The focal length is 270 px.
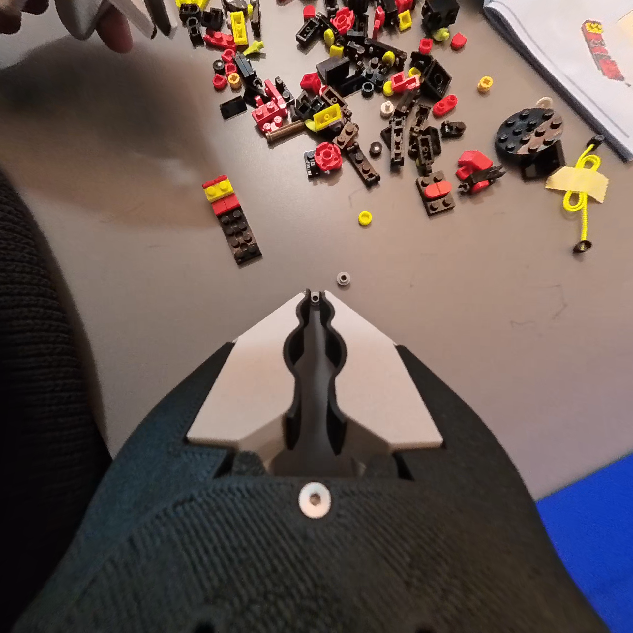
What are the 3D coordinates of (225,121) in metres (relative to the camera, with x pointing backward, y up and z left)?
(-0.174, 0.128, 0.060)

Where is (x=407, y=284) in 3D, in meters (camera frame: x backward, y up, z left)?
(-0.159, 0.019, -0.054)

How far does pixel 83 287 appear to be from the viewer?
165mm

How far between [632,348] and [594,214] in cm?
8.0

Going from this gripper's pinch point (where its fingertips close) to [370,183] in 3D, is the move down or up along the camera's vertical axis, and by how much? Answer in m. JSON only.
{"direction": "up", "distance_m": 0.067}

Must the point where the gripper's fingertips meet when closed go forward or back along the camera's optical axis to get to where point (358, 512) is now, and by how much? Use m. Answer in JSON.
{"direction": "back", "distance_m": 0.104}

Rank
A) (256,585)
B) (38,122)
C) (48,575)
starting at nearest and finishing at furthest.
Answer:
(256,585) → (48,575) → (38,122)

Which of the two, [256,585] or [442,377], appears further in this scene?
[442,377]

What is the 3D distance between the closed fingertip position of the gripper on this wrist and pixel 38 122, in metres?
0.219

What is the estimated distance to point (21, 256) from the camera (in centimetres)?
15.3

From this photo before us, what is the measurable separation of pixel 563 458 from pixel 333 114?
236 millimetres

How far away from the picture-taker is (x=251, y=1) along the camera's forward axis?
174 millimetres

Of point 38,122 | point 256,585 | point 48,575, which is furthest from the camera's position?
point 38,122

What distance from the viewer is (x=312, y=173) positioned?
16.5cm

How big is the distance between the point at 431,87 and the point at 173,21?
0.610 feet

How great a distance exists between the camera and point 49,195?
172mm

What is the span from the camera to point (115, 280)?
0.165m

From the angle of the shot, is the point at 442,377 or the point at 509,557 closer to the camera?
the point at 509,557

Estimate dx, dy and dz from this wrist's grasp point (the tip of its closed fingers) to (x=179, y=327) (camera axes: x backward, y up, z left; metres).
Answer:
(-0.008, -0.021, 0.083)

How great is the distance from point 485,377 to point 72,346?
24.0 centimetres

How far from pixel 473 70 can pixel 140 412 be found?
0.297 m

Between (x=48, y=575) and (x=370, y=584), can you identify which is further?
(x=48, y=575)

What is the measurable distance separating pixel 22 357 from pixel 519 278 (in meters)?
0.279

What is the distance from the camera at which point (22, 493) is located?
0.424 ft

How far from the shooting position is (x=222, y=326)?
16.0 centimetres

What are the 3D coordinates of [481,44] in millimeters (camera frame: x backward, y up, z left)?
(-173, 177, -107)

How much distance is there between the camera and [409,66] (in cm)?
17.3
